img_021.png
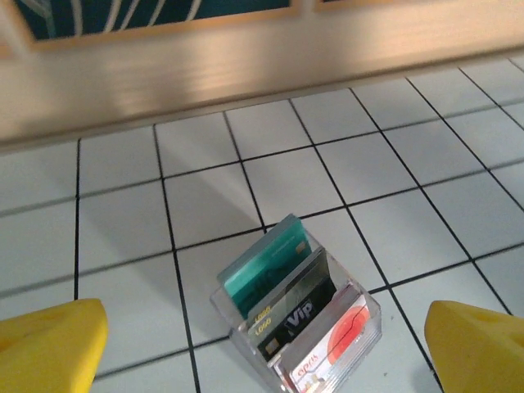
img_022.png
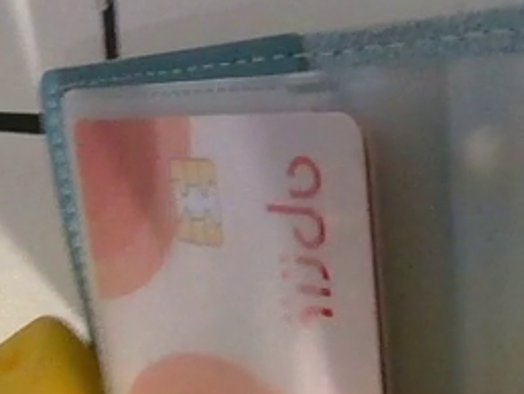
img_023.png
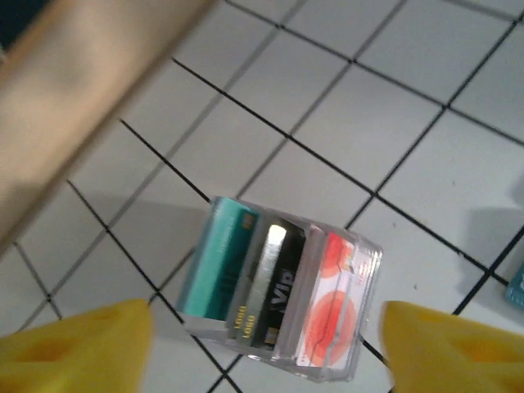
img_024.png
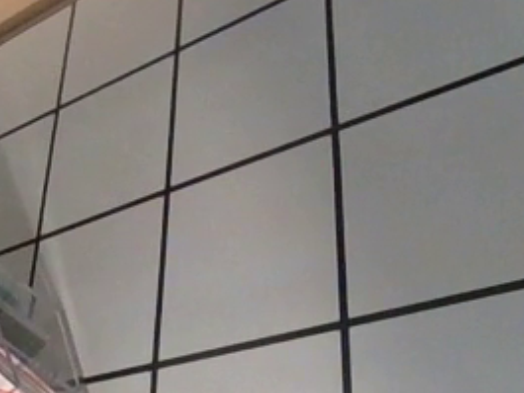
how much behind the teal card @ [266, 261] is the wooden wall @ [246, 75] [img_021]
Roughly 20.7 centimeters
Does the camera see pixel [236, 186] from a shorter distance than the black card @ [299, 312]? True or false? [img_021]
False
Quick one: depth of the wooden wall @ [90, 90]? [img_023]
Roughly 39.3 centimeters
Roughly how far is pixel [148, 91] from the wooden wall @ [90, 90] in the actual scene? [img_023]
Roughly 6.9 centimeters
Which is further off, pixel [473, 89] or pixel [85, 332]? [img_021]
Pixel [473, 89]
